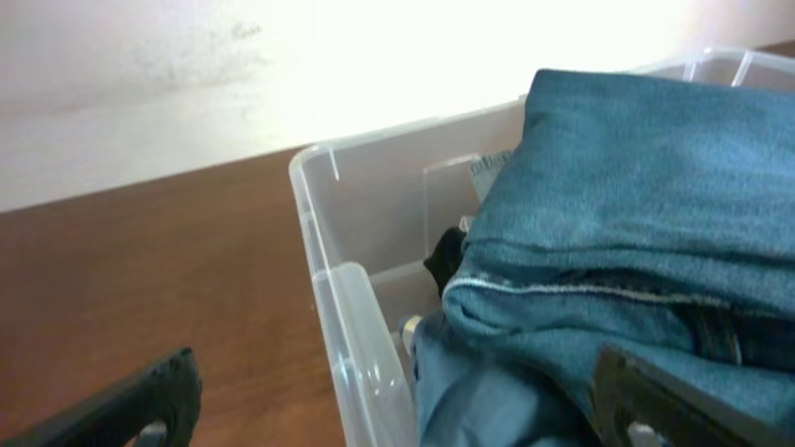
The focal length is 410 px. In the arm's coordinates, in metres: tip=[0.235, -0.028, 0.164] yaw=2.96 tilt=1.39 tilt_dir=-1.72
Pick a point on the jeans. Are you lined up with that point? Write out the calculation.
Jeans: pixel (621, 224)
Spot straight below the gripper: below the picture
Error right in the picture ≈ 0.096 m
Error up in the picture ≈ 0.090 m
Picture right, in the arm's axes = (cos(yaw), sin(yaw)) = (cos(2.96), sin(2.96)) = (-0.984, 0.181)
Picture up, in the arm's axes = (-sin(yaw), cos(yaw)) = (-0.181, -0.984)
Move = error right × picture right + error up × picture up = 0.096 × (-0.984, 0.181) + 0.090 × (-0.181, -0.984) = (-0.111, -0.071) m
Target = tip + move = (0.235, -0.028) + (-0.111, -0.071) = (0.124, -0.099) m
Length of the move = √((-0.111)² + (-0.071)²) = 0.132 m
Lined up (within 0.02 m)? 0.132 ≥ 0.02, so no
